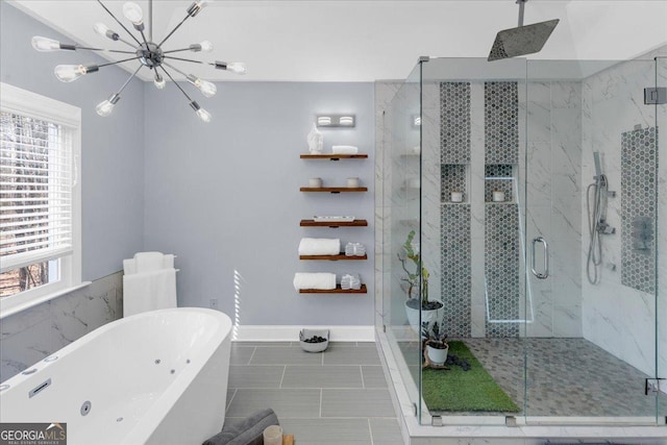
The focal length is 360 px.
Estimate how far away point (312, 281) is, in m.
3.438
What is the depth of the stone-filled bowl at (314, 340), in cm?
346.3
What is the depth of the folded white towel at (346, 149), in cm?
346.7
